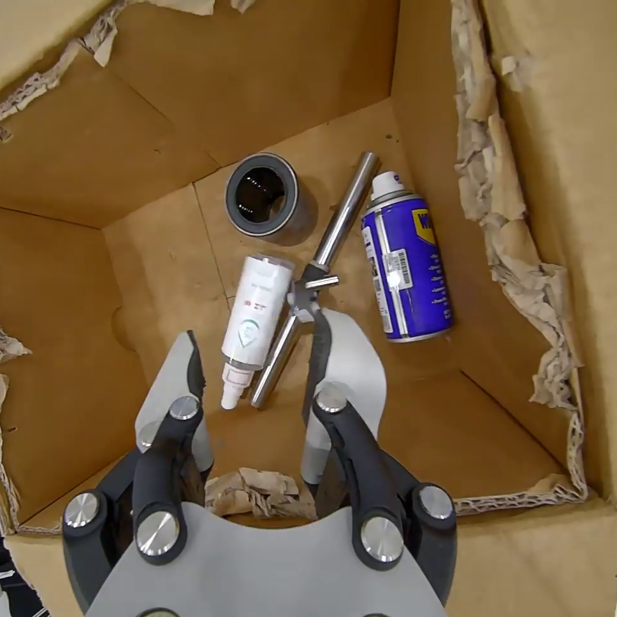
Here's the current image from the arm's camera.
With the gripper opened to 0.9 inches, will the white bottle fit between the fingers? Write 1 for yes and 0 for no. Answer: 0
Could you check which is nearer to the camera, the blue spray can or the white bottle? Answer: the blue spray can
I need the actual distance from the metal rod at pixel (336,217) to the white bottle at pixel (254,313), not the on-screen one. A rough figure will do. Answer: around 4 inches
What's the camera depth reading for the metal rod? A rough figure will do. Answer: around 9 inches
